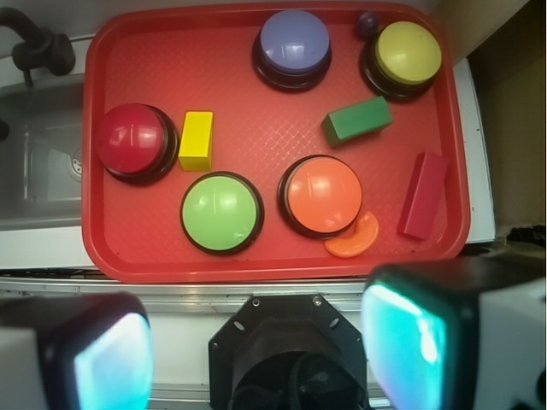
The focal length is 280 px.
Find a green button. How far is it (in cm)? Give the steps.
Location: (220, 213)
Edge pixels: (180, 213), (263, 213)
Size in the image = 263 − 180 = 83 px
Real size ≈ 8.0 cm
Distance = focal length × real size / size in the image = 280 × 8.0 / 83 = 27.0 cm
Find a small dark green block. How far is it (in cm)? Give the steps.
Location: (358, 120)
Edge pixels: (351, 106), (362, 134)
Size in the image = √((362 − 351)² + (134 − 106)²) = 30 px
Real size ≈ 3.1 cm
Distance = focal length × real size / size in the image = 280 × 3.1 / 30 = 28.9 cm
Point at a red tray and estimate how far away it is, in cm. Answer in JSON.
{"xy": [249, 257], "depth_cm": 29.5}
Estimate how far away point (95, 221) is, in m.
0.288
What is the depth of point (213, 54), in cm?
31.0
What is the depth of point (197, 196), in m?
0.269
